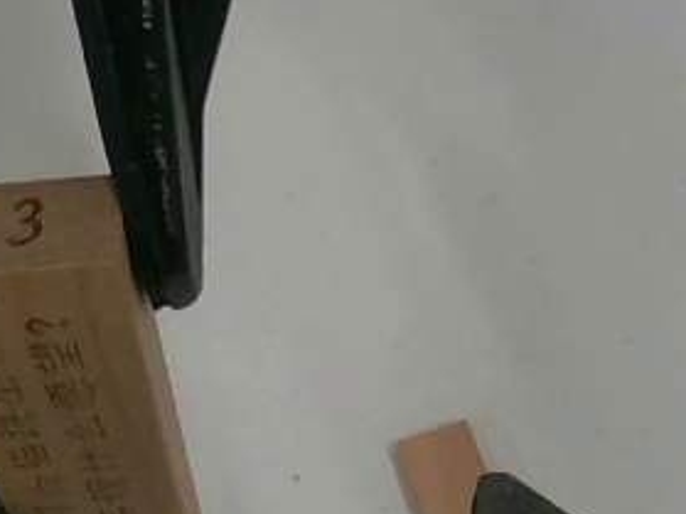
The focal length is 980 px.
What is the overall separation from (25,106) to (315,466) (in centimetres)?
24.5

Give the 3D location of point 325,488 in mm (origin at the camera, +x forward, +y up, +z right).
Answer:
(384, -93, -7)

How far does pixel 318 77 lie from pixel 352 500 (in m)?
0.216

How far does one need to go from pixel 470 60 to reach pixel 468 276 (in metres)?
0.120

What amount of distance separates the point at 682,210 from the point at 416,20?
16.2 centimetres

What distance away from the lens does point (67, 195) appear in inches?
4.34

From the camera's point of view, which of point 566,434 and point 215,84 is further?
point 215,84

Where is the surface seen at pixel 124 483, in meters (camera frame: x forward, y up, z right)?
(0.125, -0.030, -0.029)

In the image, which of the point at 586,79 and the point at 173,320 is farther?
the point at 586,79

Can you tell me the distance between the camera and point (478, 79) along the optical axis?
0.483 metres

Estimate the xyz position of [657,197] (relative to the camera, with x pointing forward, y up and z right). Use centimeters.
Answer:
(44.3, 2.5, 13.8)

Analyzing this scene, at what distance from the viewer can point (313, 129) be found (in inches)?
18.75

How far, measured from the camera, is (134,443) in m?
0.120

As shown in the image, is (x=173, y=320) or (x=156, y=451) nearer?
(x=156, y=451)

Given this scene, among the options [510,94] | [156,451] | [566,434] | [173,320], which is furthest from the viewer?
[510,94]

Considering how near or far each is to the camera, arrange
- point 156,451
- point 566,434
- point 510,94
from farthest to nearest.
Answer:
point 510,94, point 566,434, point 156,451

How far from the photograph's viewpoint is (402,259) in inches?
17.16

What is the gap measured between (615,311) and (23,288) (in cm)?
34.7

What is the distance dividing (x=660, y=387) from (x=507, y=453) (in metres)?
0.068

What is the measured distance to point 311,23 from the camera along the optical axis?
510 millimetres

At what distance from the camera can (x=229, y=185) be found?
1.519 ft

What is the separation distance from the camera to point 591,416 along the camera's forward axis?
39.2 cm

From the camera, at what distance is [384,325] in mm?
420
